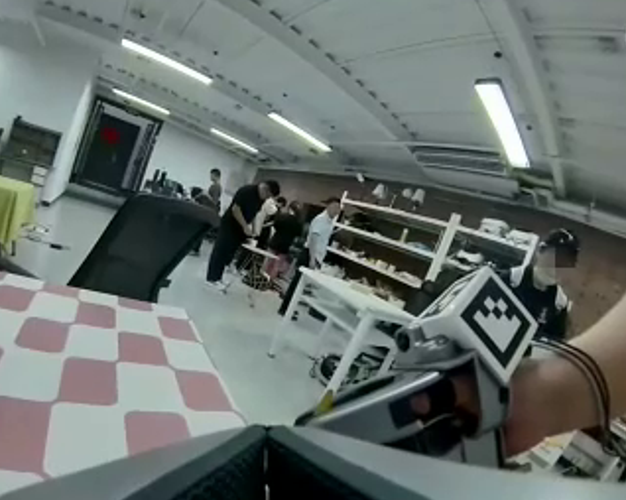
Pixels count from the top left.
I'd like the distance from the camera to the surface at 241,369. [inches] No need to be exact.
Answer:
Around 79 inches.
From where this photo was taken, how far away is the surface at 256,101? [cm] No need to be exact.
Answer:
Close to 440 centimetres.
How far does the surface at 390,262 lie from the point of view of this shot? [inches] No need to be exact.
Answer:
175 inches from the camera.
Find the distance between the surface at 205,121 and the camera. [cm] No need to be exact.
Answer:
About 459 centimetres from the camera.
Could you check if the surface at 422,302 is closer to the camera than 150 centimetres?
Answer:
nope
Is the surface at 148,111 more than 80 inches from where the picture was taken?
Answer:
yep
